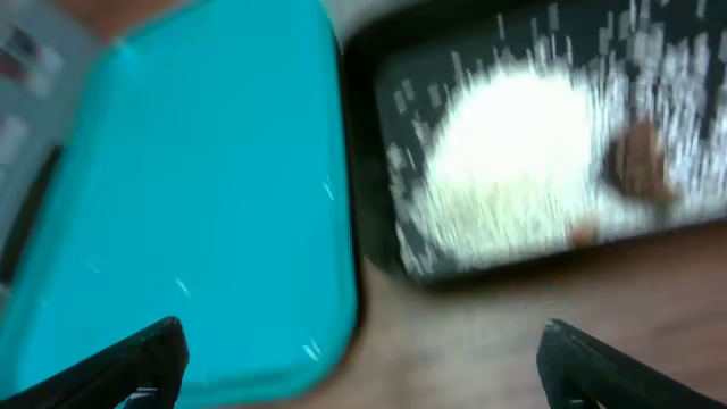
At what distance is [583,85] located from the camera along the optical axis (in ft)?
0.694

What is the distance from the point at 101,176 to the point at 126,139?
0.145ft

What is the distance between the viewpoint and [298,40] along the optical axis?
1.098ft

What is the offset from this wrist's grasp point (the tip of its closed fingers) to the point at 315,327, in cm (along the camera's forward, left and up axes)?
(11.4, 2.5, -3.6)

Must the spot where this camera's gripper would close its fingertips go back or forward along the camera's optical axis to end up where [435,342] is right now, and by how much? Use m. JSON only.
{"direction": "forward", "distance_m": 0.089}

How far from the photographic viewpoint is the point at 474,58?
25.0 centimetres

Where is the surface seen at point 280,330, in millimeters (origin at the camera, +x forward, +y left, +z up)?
(216, 47, -75)

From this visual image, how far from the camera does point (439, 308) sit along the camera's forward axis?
191 millimetres

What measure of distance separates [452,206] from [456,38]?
13.1 centimetres

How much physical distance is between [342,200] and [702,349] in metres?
0.181

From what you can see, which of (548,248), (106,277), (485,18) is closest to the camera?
(548,248)

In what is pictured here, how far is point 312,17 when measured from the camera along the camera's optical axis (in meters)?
0.341

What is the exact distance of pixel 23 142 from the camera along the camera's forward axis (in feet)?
1.153

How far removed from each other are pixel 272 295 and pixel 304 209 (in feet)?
0.194

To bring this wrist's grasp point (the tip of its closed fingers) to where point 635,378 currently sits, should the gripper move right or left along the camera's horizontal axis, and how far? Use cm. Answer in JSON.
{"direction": "right", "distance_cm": 4.8}

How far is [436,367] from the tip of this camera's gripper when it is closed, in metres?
0.103

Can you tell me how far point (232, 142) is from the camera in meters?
0.306

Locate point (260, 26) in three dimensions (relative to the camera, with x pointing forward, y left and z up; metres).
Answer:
(0.368, 0.100, 0.176)

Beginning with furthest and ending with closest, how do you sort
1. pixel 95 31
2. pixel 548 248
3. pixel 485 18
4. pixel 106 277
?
pixel 95 31, pixel 106 277, pixel 485 18, pixel 548 248

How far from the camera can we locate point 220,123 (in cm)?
32.3

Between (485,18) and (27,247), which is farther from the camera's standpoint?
(27,247)

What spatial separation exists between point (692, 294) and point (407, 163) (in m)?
0.151

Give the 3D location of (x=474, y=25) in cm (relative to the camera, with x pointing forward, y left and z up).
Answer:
(25.7, -8.0, 12.4)

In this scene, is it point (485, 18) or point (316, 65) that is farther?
point (316, 65)

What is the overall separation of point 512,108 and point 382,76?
9.9cm

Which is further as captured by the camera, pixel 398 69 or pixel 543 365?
pixel 398 69

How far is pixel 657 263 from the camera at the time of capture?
0.537 ft
